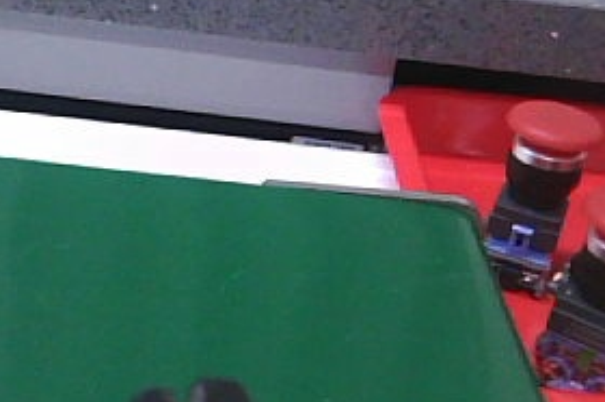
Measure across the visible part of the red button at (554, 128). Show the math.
Physical size ≈ 3.5 cm
Edges: (509, 115), (598, 141)
Size in pixels = √((598 - 509)² + (141 - 115)²) = 93 px
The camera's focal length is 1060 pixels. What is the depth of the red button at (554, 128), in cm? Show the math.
Depth = focal length · physical size / size in pixels = 1060 · 3.5 / 93 = 39.9 cm
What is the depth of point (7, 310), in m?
0.300
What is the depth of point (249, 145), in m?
0.552
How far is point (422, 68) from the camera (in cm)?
54.1
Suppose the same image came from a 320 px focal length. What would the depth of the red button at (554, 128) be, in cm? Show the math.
Depth = focal length · physical size / size in pixels = 320 · 3.5 / 93 = 12.0 cm
